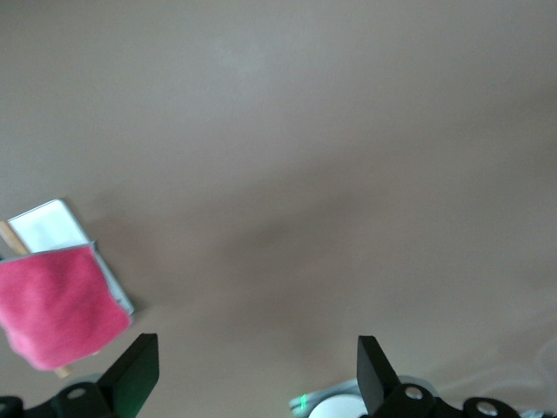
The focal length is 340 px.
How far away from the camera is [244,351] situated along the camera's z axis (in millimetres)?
662

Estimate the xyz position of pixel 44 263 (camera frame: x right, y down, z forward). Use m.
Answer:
(-0.345, 0.074, 0.488)

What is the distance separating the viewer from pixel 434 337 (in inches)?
26.50

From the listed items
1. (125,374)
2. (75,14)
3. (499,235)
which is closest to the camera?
(125,374)

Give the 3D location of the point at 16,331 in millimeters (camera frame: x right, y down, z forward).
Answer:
(-373, 167, 471)

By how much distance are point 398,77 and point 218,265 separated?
43.1cm

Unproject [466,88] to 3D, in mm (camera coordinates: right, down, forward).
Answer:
(294, -198, 532)

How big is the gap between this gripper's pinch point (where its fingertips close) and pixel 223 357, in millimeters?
558

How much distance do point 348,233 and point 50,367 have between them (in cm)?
50.9

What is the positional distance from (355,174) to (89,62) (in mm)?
445

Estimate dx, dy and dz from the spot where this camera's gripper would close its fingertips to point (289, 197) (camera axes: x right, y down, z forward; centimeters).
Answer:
(2.4, -8.9, 40.8)

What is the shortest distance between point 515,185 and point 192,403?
29.56 inches

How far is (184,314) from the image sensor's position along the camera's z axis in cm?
63.2

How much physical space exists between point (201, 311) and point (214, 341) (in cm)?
7.2

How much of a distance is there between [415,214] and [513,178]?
0.178 m

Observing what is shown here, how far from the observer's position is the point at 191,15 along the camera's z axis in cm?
48.4

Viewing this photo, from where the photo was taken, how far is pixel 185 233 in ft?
1.913

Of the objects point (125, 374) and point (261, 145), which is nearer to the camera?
point (125, 374)

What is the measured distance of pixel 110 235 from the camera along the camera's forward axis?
578 mm

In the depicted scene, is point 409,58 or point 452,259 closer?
point 409,58

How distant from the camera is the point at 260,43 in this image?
0.499 meters

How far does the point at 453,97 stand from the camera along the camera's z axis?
0.535 metres

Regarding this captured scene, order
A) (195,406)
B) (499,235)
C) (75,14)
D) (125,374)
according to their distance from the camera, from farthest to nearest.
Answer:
(195,406) > (499,235) > (75,14) > (125,374)

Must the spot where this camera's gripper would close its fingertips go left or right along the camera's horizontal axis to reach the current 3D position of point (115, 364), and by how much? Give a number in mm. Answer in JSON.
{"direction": "left", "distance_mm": 49}

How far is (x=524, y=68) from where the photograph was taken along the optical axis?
52.7 cm

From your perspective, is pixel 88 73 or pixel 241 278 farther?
pixel 241 278

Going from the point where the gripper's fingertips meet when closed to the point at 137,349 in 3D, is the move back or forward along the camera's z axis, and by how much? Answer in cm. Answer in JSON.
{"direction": "back", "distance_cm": 3.3}
